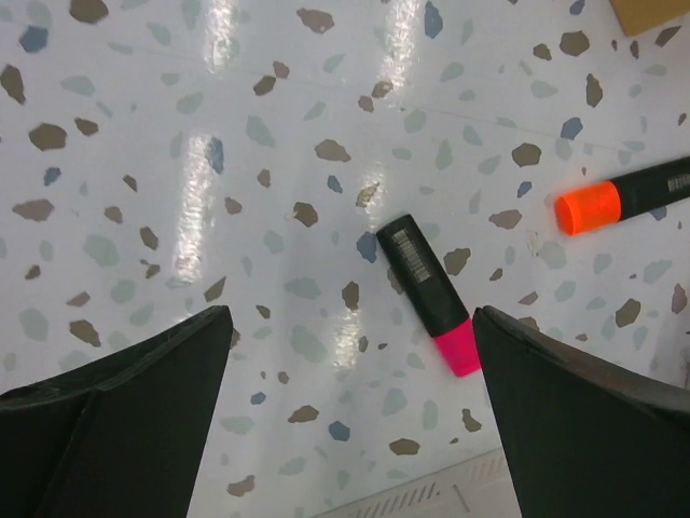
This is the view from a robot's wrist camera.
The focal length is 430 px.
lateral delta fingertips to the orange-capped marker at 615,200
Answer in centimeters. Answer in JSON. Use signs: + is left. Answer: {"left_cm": -15.9}
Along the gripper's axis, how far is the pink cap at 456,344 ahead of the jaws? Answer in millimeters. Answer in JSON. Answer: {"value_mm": 46}
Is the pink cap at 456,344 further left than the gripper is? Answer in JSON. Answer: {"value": false}
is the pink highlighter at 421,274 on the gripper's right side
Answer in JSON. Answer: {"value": true}
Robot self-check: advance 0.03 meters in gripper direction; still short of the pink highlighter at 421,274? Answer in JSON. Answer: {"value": true}
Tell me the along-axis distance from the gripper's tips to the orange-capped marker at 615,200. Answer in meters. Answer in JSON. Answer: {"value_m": 0.111}
